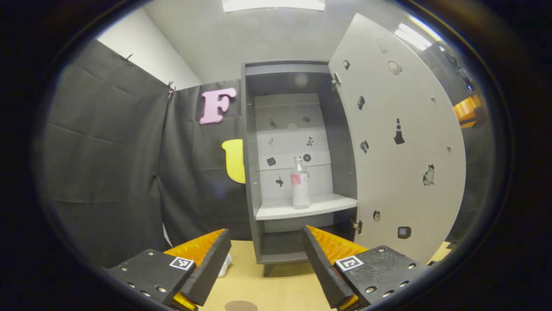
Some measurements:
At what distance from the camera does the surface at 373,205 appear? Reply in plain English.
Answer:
The camera is separated from the surface at 373,205 by 37.0 centimetres.
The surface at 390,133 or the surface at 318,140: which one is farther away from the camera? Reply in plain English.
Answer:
Of the surface at 390,133 and the surface at 318,140, the one farther from the camera is the surface at 318,140.
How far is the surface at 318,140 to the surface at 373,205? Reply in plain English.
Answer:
The distance of the surface at 318,140 from the surface at 373,205 is about 53.6 centimetres.
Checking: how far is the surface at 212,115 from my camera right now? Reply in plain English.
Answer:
The camera sees the surface at 212,115 at a depth of 113.7 centimetres.
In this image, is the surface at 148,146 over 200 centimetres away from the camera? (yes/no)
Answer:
No
